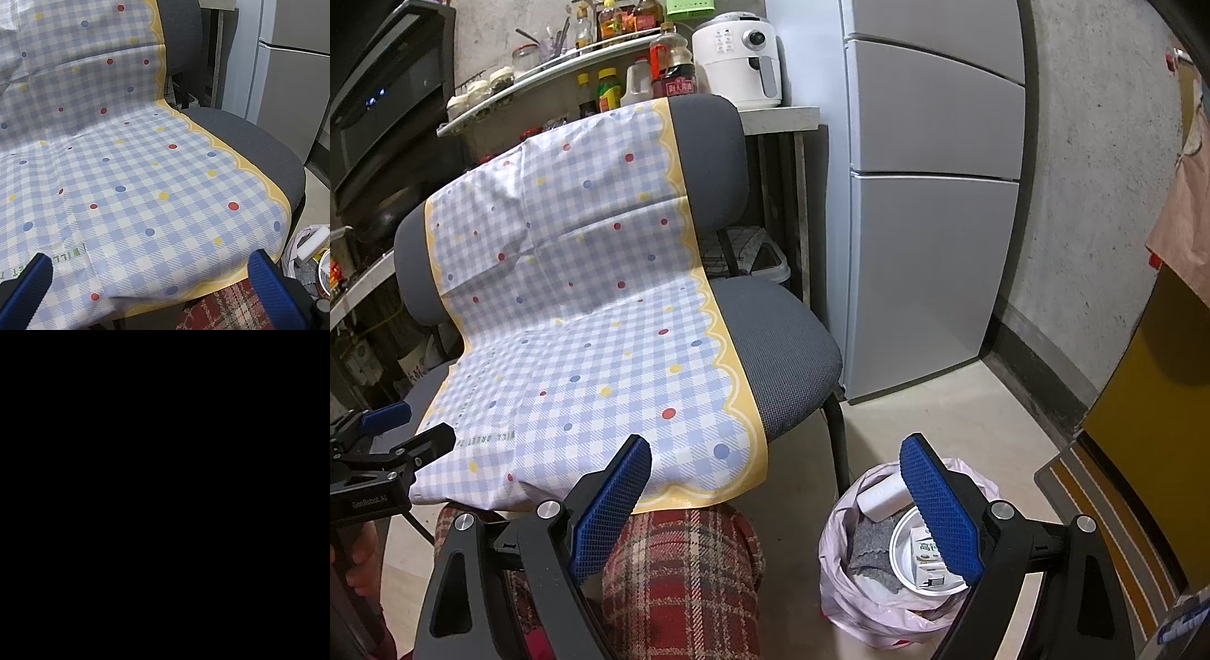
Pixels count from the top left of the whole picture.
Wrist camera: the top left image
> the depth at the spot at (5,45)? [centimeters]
34.9
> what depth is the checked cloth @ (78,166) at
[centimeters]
38.6
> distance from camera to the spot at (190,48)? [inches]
20.9
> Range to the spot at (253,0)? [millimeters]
554
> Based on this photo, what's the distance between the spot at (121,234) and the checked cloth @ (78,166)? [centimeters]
16.2
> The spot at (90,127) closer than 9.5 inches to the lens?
Nope
